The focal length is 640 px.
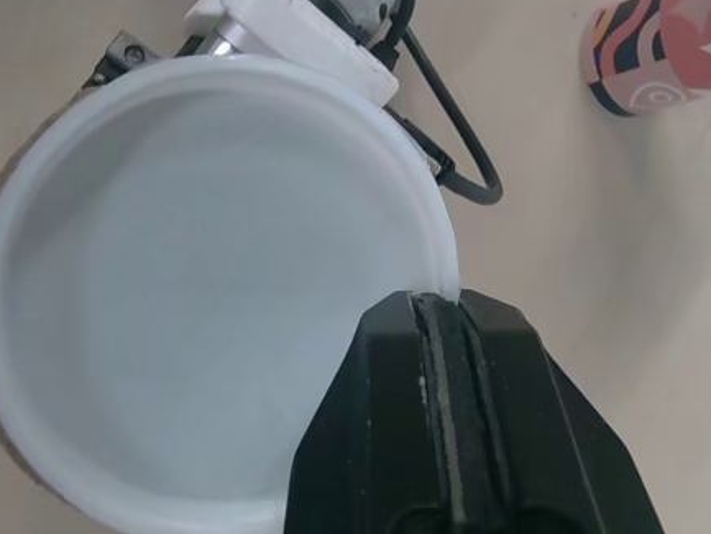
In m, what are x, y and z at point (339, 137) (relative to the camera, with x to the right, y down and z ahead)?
(-0.002, -0.020, 0.099)

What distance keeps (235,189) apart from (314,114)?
0.058 feet

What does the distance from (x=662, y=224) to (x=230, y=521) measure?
1.124 ft

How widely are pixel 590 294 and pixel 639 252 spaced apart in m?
0.048

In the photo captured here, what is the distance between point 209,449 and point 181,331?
1.9cm

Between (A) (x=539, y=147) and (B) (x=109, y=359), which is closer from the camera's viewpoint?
(B) (x=109, y=359)

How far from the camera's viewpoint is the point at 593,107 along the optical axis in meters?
0.344

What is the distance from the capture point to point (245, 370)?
10.6 cm

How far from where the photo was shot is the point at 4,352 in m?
0.088

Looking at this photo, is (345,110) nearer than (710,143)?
Yes

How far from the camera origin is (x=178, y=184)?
100 mm

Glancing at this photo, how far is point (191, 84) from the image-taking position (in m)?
0.091

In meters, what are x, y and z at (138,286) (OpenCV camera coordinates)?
(-0.034, 0.003, 0.102)

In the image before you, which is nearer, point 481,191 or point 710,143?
point 481,191

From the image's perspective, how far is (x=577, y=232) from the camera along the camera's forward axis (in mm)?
335

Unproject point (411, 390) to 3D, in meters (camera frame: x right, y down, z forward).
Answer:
(0.006, 0.013, 0.067)

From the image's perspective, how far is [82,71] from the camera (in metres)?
0.222

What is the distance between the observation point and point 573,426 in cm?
6.6

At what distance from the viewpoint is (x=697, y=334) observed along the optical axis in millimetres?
383

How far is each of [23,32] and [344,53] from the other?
0.118m

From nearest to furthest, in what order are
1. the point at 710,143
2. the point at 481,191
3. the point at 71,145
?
the point at 71,145 → the point at 481,191 → the point at 710,143

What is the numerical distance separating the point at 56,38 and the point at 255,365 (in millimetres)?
168

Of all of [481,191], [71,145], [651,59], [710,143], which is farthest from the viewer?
[710,143]
